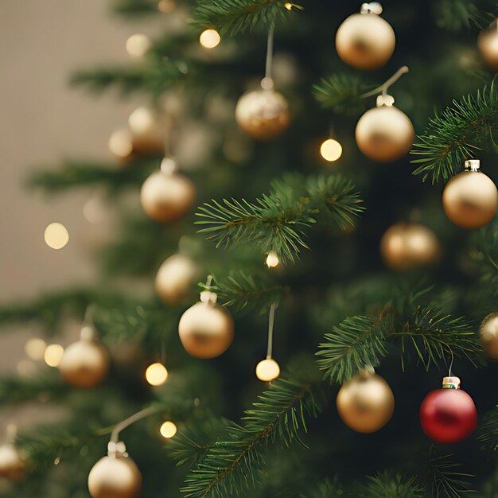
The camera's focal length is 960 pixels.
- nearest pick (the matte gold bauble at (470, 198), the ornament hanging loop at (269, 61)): The matte gold bauble
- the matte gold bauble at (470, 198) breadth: 2 inches
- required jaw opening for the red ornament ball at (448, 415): 2 inches
